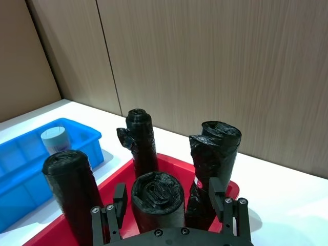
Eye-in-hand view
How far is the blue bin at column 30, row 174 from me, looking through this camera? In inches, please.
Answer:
Around 13.4 in.
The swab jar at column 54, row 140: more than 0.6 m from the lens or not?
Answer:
no
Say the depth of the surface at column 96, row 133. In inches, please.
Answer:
The camera is 17.6 in from the surface at column 96, row 133.
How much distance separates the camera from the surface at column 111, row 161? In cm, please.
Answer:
The camera is 47.0 cm from the surface at column 111, row 161.
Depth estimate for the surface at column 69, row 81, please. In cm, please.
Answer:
Close to 80.0 cm.
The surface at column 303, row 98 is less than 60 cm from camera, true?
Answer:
yes
